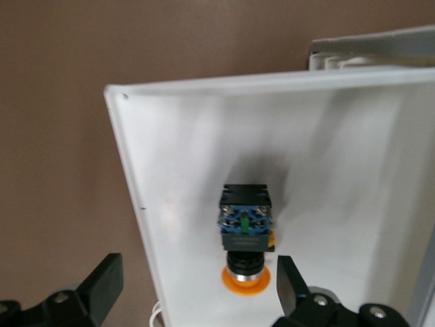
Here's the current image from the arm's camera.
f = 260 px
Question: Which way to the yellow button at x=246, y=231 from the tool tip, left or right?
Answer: Right

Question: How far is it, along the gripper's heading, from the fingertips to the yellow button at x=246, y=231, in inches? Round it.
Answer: Approximately 1 inch

